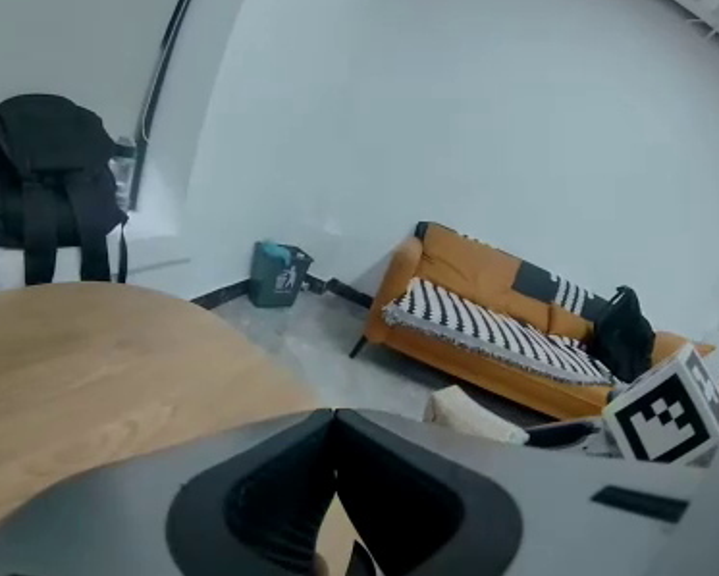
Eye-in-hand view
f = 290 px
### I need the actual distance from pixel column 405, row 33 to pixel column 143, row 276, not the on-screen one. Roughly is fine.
roughly 1821 mm

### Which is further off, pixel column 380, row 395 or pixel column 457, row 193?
pixel column 457, row 193

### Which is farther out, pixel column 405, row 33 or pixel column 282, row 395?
pixel column 405, row 33

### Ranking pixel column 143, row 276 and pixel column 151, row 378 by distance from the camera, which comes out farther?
pixel column 143, row 276

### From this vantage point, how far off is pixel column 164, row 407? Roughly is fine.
roughly 237 mm

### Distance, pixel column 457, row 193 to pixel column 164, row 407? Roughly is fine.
roughly 1631 mm

